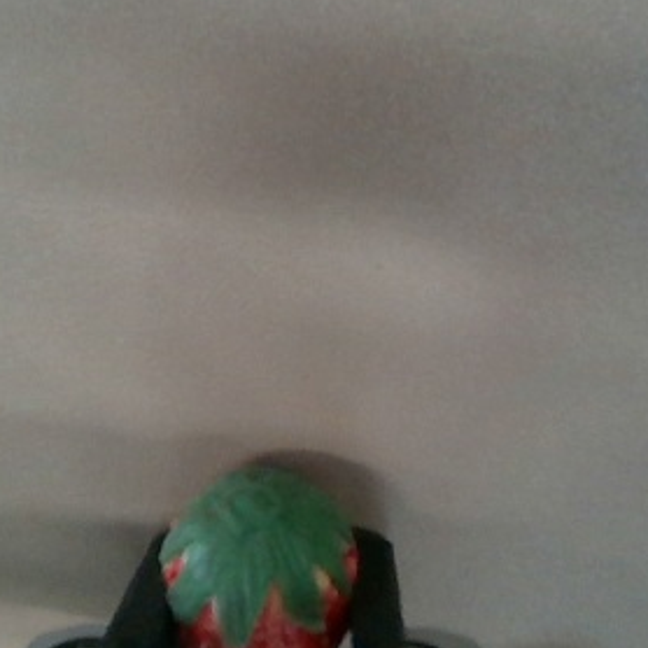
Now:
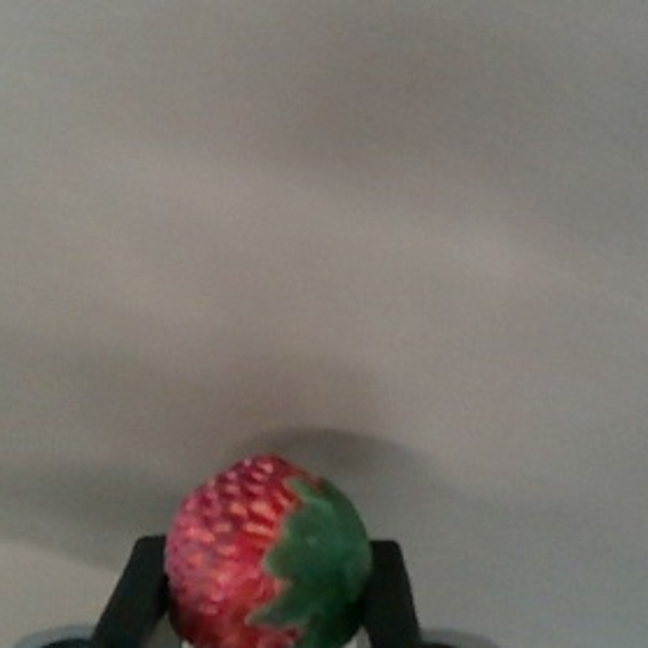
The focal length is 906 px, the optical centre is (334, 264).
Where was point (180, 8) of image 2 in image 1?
[378, 417]
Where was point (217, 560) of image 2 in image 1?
moved
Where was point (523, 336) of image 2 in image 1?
out of view
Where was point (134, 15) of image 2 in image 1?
[336, 426]
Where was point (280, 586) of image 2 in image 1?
moved
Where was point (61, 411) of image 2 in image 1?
out of view
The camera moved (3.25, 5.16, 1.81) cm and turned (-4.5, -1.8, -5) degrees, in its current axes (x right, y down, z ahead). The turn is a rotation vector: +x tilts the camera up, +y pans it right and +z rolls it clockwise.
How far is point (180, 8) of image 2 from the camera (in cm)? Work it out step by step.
In image 1: (378, 417)
Lens distortion: small
With the camera's turn undone = (378, 417) rotated by (4.5, 1.8, 5) degrees = (396, 349)
Parallax in y = 349 − 8 = 341 px
Pixels from centre = 349 − 264 = 85 px
Depth = (focal length × move down − pixels from centre × move ahead) ÷ parallax = (906 × 5.16 − 85 × 1.81) ÷ 341 = (4674.96 − 153.85) ÷ 341 = 4521.11 ÷ 341 = 13.3 cm
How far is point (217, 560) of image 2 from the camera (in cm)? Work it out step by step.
In image 1: it moved, so can't triangulate
Depth by eye ≈ 13.1 cm
